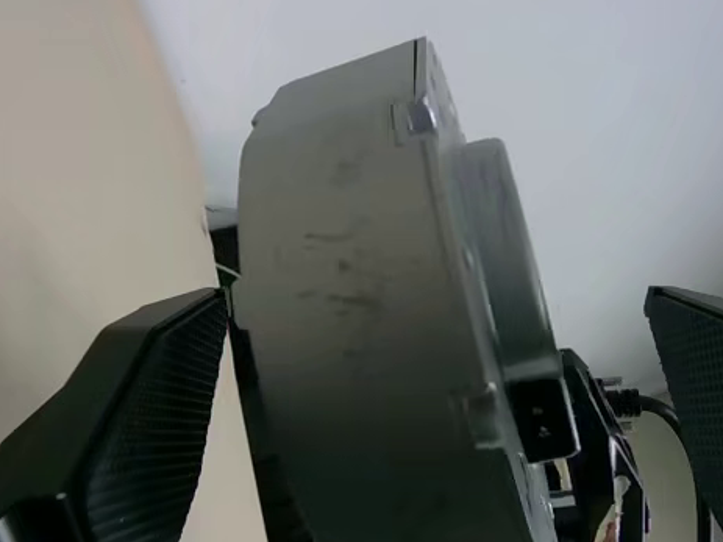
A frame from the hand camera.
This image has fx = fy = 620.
4 cm — is the spot at (413,456) closer than that to the camera?
Answer:
no
The spot at (511,196) is how far from the spot at (381,239) in centimeters? No need to be exact. Tell me briefly.
Answer:
Somewhere around 3 cm.
Determine whether the spot at (381,239) is positioned at a distance of less than 4.2 cm from the camera.
Answer:
no
Please determine how far apart the spot at (289,199) and the spot at (392,466) are. Measure in centimeters. No need to be exact. Tell me briefly.
Answer:
roughly 4 cm
What's the camera's distance to the spot at (289,199) in centimeters? No need to be exact. Tell me briefly.
Answer:
Estimated at 9 cm.
camera to the spot at (392,466) distance pls
Measure in centimeters. No need to be exact. Tell me briefly.
Answer:
Looks like 8 cm.
